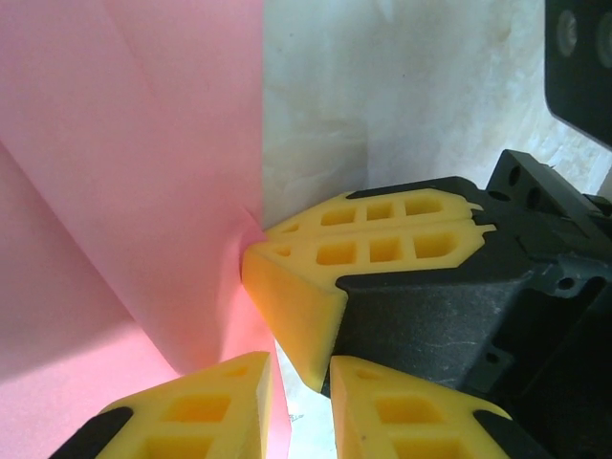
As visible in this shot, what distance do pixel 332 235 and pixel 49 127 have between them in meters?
0.066

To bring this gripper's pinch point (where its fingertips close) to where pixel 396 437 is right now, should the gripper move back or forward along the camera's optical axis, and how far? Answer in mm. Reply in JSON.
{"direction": "back", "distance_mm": 37}

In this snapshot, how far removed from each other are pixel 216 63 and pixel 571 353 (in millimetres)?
103

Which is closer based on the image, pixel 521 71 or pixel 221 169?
pixel 221 169

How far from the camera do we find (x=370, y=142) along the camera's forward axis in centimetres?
13.2

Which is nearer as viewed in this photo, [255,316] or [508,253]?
[508,253]

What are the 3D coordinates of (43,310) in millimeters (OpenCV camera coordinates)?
(-55, 17, 80)

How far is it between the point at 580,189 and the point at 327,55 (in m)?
0.379

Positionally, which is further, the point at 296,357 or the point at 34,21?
the point at 296,357

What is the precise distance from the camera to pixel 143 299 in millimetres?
94

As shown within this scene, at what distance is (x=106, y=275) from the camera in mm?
85

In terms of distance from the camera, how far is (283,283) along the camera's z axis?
92 millimetres

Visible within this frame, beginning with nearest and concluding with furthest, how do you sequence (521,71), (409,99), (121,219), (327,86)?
(121,219) < (327,86) < (409,99) < (521,71)

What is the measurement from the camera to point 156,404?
6.5 cm

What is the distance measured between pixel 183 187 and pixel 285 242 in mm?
30

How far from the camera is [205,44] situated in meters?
0.082

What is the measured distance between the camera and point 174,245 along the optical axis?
94 mm

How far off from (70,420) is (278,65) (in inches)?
4.11

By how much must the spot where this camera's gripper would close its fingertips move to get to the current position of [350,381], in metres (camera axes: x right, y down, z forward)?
(0.009, -0.005, -0.019)

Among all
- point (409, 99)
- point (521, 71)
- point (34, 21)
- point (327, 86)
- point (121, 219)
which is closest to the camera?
point (34, 21)

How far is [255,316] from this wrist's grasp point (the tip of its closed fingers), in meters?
0.035

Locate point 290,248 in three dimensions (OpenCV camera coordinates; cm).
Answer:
(-0.3, 0.4, 10.0)

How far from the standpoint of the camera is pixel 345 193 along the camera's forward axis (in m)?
0.125

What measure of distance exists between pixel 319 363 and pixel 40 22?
0.275 ft

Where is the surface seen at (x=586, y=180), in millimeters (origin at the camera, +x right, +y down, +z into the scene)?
(285, -52, 370)

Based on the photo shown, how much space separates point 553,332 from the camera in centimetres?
8.4

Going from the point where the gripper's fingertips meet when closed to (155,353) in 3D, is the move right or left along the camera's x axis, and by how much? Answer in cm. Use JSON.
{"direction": "left", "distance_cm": 4.0}
